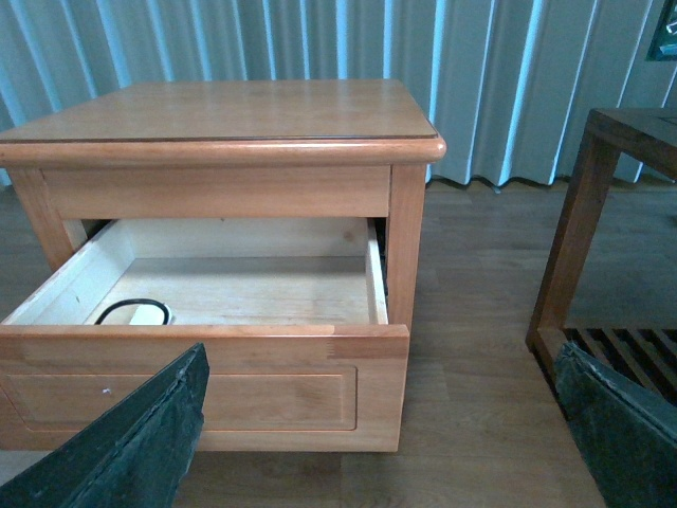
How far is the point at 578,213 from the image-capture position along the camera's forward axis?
0.68 m

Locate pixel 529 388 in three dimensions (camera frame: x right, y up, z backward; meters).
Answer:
(0.344, -0.236, -0.757)

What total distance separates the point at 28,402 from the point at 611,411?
42.9 centimetres

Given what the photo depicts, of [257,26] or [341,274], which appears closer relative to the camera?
[341,274]

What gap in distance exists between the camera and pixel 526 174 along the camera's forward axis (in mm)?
1489

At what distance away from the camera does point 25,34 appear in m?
1.24

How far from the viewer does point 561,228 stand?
0.71 metres

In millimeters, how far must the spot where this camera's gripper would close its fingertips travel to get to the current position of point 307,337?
219

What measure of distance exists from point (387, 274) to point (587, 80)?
1222 millimetres

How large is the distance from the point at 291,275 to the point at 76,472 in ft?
1.66

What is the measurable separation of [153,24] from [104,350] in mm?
1216

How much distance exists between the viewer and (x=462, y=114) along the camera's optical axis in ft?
4.51

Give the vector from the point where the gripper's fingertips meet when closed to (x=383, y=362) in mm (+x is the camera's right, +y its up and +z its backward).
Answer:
(26, -58, -226)

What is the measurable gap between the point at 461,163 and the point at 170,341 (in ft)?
4.37

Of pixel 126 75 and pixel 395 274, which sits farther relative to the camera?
pixel 126 75

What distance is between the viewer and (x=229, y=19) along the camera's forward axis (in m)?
1.20

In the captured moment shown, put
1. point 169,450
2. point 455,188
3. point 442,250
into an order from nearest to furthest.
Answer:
point 169,450 → point 442,250 → point 455,188

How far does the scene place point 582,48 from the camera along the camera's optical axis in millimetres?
1226

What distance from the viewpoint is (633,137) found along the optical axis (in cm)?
53.0

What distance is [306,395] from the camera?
1.133ft

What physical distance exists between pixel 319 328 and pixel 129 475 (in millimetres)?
253

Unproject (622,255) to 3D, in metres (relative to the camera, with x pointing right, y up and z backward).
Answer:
(0.763, 0.009, -1.125)

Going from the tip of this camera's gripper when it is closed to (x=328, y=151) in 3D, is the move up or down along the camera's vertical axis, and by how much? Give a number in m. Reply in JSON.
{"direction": "up", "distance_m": 0.131}

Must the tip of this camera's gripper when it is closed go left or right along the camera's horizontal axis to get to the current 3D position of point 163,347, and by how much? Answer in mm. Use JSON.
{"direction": "left", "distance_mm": 143}

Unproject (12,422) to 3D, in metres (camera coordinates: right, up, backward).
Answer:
(-0.288, -0.144, -0.366)

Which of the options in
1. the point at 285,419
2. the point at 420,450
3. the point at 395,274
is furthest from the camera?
the point at 420,450

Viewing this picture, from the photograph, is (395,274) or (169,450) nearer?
(169,450)
